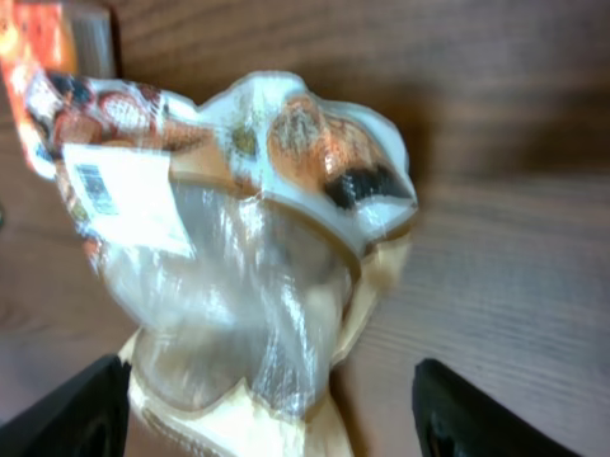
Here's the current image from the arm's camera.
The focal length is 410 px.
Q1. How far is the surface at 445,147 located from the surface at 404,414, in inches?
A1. 4.6 in

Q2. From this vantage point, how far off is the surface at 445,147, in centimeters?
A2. 12.6 cm

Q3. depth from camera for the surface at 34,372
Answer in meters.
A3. 0.387 m

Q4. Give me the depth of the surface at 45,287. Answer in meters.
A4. 0.295 m

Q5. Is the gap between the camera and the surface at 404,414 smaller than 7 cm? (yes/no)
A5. No

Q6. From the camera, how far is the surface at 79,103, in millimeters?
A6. 135 mm

